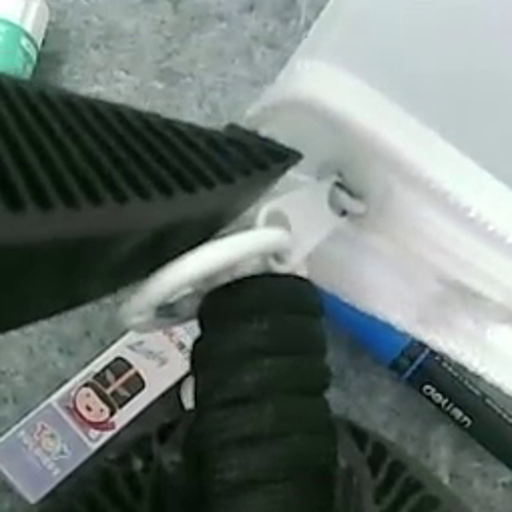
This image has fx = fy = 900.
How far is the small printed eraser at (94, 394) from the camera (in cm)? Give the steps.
Physical size ≈ 1.7 cm
Edges: (78, 374), (123, 428)
Apparent size = √((123 - 78)² + (428 - 374)²) = 70 px
Distance from the camera = focal length · physical size / apparent size = 900 · 1.7 / 70 = 21.9 cm
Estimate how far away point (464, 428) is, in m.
0.235
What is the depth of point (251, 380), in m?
0.119
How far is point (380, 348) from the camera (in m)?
0.237
